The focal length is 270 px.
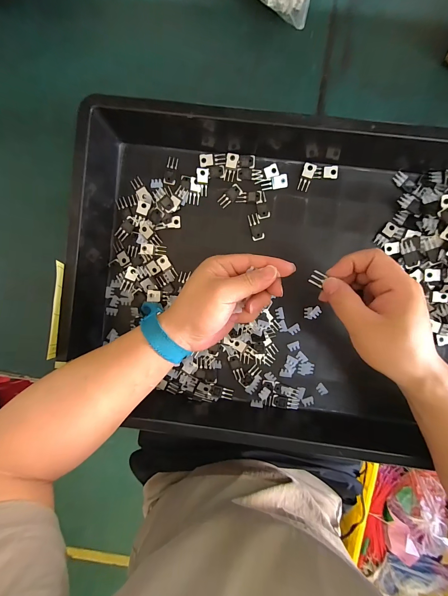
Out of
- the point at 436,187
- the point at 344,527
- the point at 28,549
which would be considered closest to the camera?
the point at 28,549

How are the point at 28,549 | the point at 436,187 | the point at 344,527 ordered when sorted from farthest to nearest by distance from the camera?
1. the point at 344,527
2. the point at 436,187
3. the point at 28,549

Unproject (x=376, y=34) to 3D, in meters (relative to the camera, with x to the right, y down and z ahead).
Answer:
(0.197, -0.341, 0.345)

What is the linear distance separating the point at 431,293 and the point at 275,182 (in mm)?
248

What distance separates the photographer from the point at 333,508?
461 millimetres

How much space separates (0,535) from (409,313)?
36.4cm

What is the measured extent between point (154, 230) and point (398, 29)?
1.334ft

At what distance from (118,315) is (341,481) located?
0.465 m

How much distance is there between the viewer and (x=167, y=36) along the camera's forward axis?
0.375 m

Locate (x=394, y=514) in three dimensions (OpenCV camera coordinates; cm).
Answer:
(61.9, 79.1, 97.0)

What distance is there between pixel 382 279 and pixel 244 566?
277mm

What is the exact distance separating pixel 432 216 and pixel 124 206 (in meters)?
0.388

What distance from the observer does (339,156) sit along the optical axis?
1.135 ft

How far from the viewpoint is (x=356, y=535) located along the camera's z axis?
0.946 meters

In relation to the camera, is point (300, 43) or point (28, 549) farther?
point (300, 43)

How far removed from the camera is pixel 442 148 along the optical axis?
0.331m

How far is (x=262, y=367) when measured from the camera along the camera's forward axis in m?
0.367

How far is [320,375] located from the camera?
0.364 meters

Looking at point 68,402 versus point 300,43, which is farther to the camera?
point 300,43

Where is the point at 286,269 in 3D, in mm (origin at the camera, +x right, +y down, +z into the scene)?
(62, -28, 264)

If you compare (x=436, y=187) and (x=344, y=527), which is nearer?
(x=436, y=187)

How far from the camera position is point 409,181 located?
347mm

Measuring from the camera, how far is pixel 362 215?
0.344 metres
